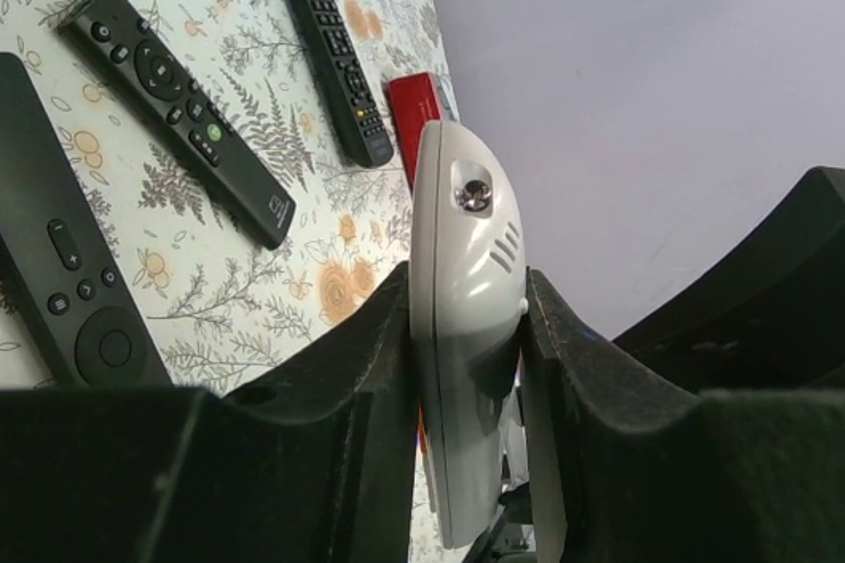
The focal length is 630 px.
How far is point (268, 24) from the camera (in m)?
0.419
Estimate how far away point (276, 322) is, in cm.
35.4
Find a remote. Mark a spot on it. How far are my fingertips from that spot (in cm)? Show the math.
Where the fingertips would meet: at (472, 282), depth ≈ 14.9 cm
Remote: at (106, 29), depth ≈ 26.7 cm
Forward = object depth − fingertip depth = 26.7 − 14.9 = 11.8 cm
Right of the fingertips ≈ -16.0 cm
Down from the fingertips ≈ -9.4 cm
Straight-line distance = √(forward² + right² + down²) = √(11.8² + (-16.0)² + (-9.4)²) = 22.0 cm
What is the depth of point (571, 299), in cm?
79.5
